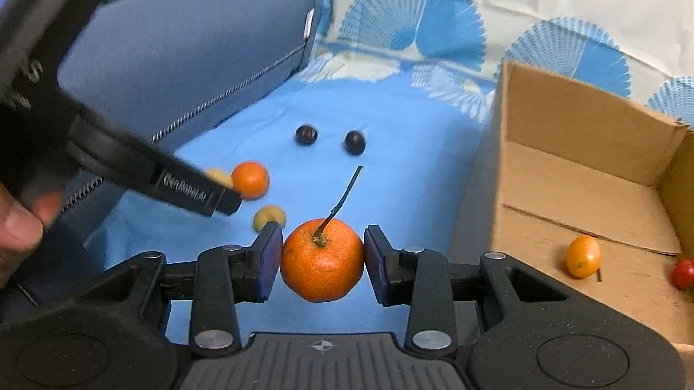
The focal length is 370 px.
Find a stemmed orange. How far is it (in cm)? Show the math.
Pixel: (322, 259)
Edge pixels: (289, 234), (357, 234)
Apparent size = 357 - 289 = 68 px
Real size ~ 2.6 cm
Distance = focal length * real size / apparent size = 370 * 2.6 / 68 = 14.1 cm
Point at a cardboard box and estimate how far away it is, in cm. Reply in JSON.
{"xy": [574, 170], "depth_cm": 37.8}
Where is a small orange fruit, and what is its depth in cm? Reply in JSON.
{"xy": [583, 255], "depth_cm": 24.2}
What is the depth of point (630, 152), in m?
0.344
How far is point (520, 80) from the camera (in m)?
0.382
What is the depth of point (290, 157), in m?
0.431
